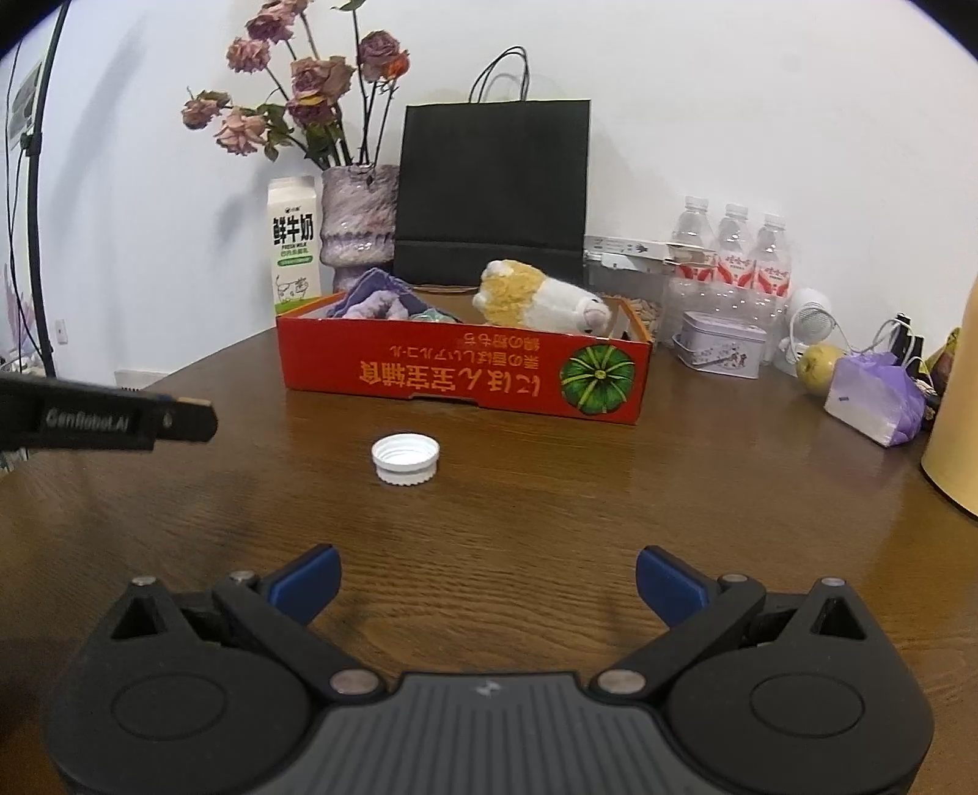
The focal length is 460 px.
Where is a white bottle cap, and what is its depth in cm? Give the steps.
Location: (405, 459)
Edge pixels: (373, 459), (437, 459)
Size in the image = 437 − 373 = 64 px
True size ≈ 3.9 cm
Distance = focal length × true size ÷ size in the image = 460 × 3.9 ÷ 64 = 28.0 cm
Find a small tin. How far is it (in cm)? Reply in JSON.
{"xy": [725, 346], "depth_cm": 50.3}
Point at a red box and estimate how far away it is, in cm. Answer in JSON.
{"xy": [582, 377], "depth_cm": 35.0}
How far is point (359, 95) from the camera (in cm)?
56.6
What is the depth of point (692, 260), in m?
0.481
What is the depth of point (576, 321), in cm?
37.7
